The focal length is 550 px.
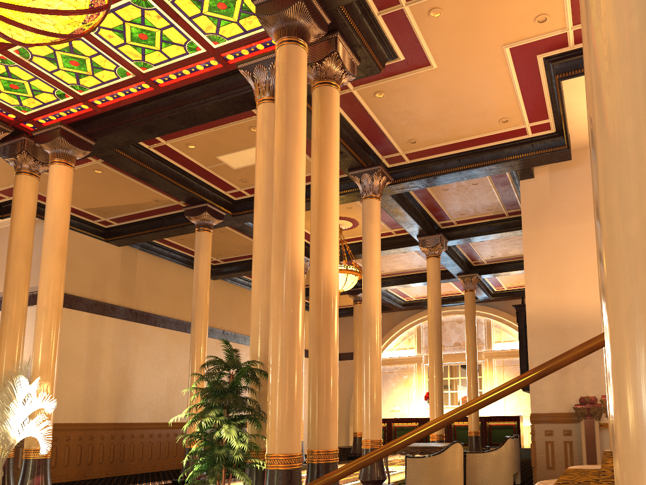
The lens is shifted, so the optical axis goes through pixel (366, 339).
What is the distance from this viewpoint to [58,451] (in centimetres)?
1244

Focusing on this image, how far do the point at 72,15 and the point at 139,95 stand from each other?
2106 mm

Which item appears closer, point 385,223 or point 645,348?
point 645,348

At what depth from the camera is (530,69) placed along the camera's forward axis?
311 inches

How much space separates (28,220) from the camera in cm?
894

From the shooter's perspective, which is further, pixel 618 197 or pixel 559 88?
pixel 559 88

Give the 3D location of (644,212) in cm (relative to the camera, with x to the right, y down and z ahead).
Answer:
(35, -16, 69)

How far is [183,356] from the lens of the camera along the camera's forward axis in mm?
16380

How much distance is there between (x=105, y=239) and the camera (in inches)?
550

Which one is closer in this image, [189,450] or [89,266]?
[189,450]

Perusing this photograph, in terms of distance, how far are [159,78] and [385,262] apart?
1007 cm

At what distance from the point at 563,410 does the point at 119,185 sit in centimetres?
999

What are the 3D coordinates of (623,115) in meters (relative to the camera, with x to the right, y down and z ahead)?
(0.34, -0.30, 0.73)

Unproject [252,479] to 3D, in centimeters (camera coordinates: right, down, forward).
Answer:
(-130, 161, 637)

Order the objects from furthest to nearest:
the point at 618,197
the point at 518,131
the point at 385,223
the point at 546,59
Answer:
the point at 385,223 > the point at 518,131 > the point at 546,59 > the point at 618,197

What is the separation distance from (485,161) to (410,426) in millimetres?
11383

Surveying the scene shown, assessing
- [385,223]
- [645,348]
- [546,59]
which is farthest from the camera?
[385,223]

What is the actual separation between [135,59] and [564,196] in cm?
764

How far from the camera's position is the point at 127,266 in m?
14.6

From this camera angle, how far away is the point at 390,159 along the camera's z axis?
10522 millimetres

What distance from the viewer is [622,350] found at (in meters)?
0.72

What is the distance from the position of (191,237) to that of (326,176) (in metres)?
9.17

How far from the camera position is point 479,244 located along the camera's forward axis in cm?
1562
